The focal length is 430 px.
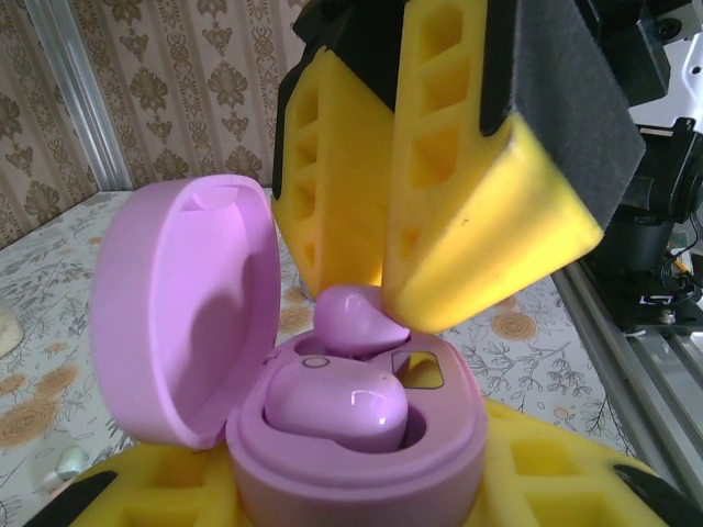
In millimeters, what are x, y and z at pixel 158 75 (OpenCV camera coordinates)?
(-326, -314, 704)

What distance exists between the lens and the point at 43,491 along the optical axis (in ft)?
0.894

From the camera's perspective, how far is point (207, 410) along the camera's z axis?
0.069 m

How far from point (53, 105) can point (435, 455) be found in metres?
0.856

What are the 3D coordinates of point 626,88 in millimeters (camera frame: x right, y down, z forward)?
(67, -43, 104)

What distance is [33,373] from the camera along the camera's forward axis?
36.7 centimetres

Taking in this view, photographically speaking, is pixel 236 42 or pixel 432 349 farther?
pixel 236 42

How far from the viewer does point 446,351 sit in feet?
0.261

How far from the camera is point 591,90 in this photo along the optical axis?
0.077m

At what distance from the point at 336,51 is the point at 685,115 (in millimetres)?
352

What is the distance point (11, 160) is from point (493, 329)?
700mm

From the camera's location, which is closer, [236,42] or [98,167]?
[236,42]

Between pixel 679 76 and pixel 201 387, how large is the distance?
40.5cm

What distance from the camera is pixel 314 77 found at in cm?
10.5

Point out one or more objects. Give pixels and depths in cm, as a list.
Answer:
- lilac charging case (361, 467): 5.0 cm

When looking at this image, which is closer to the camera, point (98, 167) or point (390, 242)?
point (390, 242)

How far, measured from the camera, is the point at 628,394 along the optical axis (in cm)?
30.8

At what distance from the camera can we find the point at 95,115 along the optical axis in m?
0.736
